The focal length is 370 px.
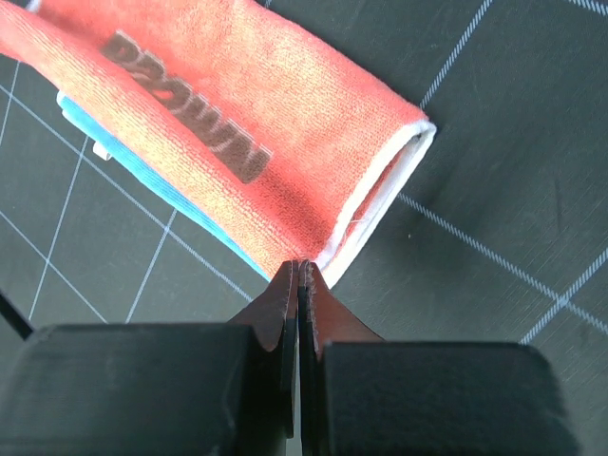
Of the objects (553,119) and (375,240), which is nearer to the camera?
(553,119)

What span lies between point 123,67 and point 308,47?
4.48 inches

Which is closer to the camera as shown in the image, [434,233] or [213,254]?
[434,233]

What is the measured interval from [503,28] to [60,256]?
361 mm

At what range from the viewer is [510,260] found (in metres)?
0.176

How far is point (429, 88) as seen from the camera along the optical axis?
18.2 cm

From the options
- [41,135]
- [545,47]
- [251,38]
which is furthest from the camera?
[41,135]

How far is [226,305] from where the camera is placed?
251mm

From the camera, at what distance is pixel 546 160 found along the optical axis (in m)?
0.165

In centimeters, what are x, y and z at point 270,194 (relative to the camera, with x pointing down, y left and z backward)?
(-1.6, 1.7, -18.0)

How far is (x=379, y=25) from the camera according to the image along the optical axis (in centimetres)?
18.9

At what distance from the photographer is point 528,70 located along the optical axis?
164mm

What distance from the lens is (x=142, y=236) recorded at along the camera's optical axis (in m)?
0.278

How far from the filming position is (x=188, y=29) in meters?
0.219

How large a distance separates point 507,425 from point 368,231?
151 millimetres

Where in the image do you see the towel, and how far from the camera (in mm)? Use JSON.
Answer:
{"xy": [237, 123], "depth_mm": 204}

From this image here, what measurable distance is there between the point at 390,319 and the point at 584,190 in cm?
10.9

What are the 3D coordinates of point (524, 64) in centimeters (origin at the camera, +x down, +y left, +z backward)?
(-7.3, -9.8, -16.4)
